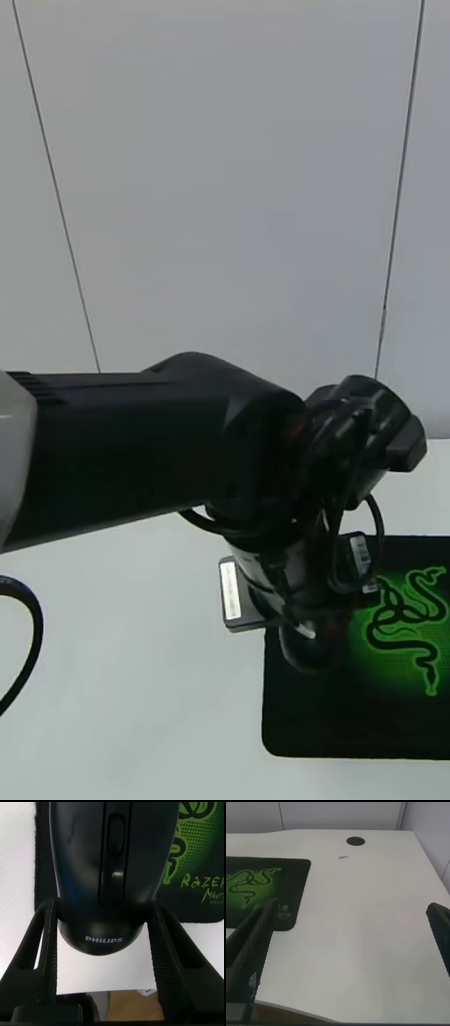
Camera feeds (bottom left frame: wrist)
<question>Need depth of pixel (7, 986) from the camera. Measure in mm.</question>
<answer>69 millimetres, roughly.</answer>
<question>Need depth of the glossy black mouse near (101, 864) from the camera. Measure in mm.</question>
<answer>90 millimetres, roughly.</answer>
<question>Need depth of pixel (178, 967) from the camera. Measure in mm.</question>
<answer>82 millimetres, roughly.</answer>
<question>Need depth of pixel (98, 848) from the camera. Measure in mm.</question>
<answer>87 millimetres, roughly.</answer>
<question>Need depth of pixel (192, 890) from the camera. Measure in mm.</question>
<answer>282 millimetres, roughly.</answer>
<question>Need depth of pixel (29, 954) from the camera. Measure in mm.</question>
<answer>85 millimetres, roughly.</answer>
